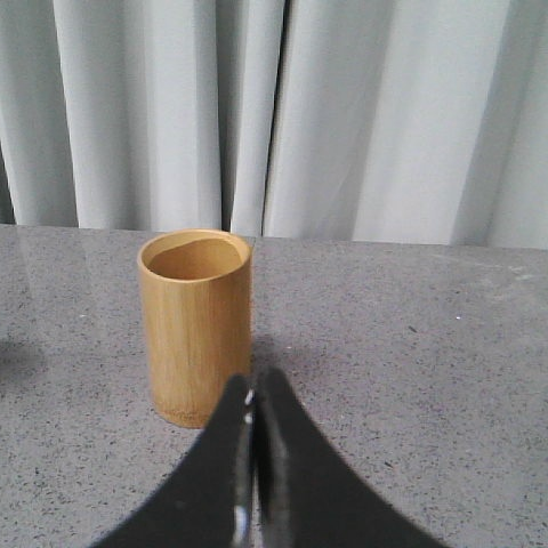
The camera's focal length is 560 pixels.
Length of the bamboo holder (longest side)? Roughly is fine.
6 inches
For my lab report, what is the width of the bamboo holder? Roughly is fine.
3 inches
